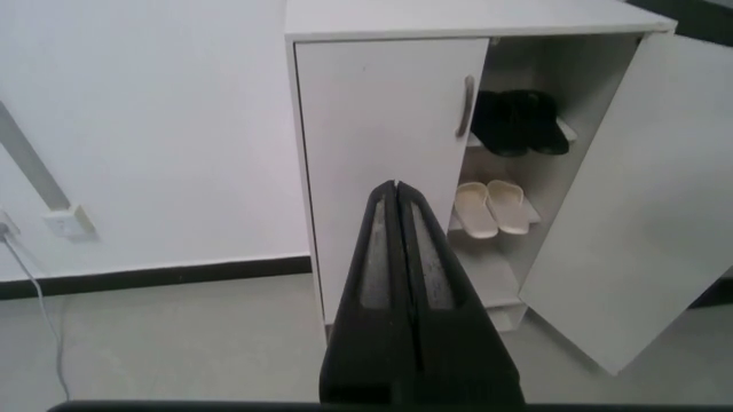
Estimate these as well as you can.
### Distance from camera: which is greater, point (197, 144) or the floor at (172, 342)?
Farther: the floor at (172, 342)

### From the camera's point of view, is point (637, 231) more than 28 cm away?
yep

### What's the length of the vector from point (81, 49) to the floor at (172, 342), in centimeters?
Around 70.8 cm, point to point.

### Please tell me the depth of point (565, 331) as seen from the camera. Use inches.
Maybe 32.8 in.

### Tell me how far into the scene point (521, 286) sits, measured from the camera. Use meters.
Estimated at 0.943 m.

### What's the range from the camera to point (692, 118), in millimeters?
It's 509 mm away.

